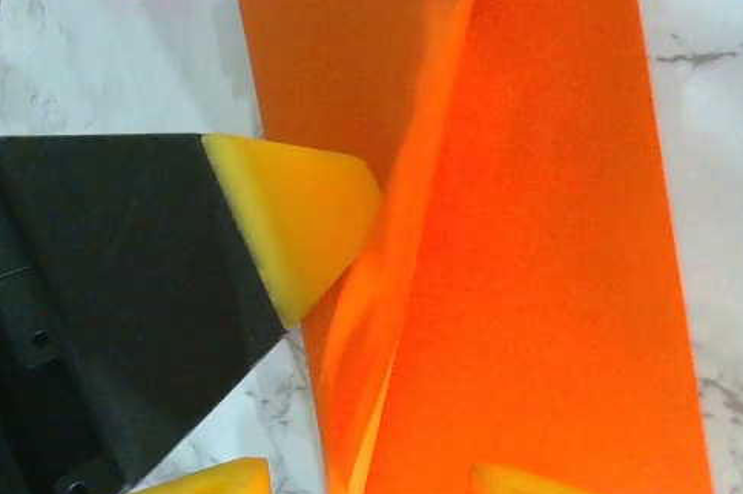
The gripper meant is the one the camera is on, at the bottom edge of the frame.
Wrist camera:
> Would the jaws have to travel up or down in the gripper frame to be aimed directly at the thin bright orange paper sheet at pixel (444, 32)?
Up.
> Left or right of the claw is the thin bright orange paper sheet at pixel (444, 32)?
Right.
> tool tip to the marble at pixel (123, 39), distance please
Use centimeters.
Roughly 19.2 centimeters.
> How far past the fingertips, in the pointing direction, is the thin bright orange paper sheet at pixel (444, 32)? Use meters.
Roughly 0.054 meters.
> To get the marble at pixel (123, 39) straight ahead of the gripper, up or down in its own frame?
Up.
